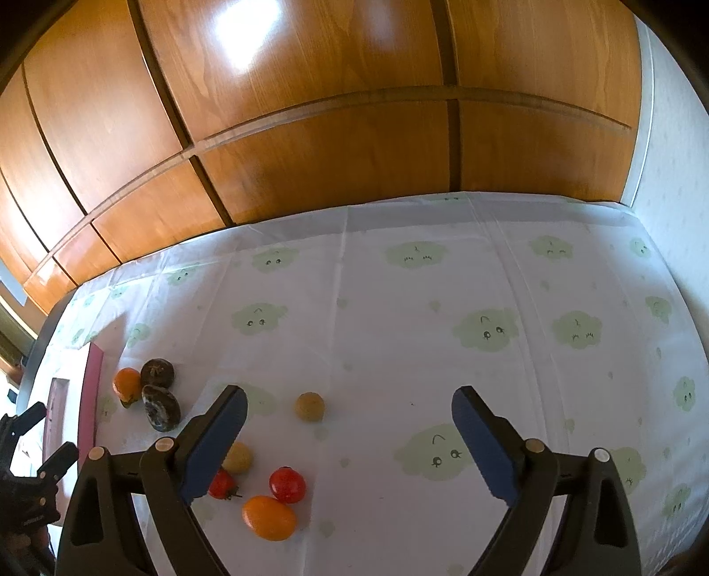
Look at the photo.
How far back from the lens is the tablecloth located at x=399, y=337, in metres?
0.241 m.
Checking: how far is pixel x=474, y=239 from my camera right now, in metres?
0.298 m.
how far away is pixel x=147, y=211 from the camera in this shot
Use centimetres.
40.1 cm.
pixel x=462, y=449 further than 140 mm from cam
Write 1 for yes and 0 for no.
1
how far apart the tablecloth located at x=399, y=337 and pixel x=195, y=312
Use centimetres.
25.5 cm.
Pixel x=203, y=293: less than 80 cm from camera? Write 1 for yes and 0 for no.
1
